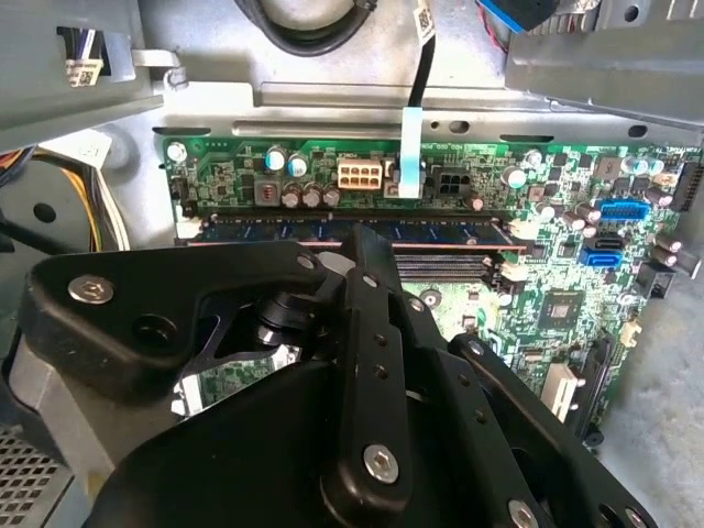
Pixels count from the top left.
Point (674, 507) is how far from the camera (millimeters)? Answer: 222mm
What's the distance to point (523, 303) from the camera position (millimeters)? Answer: 231mm
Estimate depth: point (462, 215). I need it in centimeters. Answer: 20.4cm
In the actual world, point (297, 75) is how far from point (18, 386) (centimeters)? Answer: 16.0cm
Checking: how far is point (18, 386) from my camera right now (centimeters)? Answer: 6.9cm
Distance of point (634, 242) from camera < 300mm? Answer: Yes
